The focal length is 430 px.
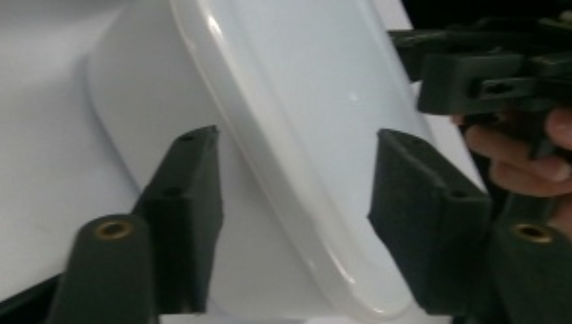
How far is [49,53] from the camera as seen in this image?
0.133 m

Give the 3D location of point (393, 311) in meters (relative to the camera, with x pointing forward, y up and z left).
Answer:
(0.120, -0.042, -0.030)

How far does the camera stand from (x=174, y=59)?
0.109 m

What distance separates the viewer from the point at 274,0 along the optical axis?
123 mm

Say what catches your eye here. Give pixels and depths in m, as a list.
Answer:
- lid (293, 86): 0.117 m

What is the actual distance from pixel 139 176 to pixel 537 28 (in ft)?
0.668

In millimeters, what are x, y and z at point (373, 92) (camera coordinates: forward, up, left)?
(157, 25, -32)

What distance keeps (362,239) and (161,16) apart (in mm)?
79

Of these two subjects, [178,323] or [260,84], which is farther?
[178,323]

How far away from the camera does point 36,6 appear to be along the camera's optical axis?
0.134 meters

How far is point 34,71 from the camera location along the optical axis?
0.417 ft

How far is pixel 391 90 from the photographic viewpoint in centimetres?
17.1

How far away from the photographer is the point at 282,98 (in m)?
0.111

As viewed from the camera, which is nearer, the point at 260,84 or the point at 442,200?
the point at 442,200

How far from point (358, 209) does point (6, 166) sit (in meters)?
0.097

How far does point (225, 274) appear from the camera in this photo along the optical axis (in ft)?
0.437

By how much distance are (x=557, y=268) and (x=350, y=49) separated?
0.106 meters

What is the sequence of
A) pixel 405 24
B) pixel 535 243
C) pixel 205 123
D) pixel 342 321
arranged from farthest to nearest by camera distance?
pixel 405 24
pixel 342 321
pixel 205 123
pixel 535 243
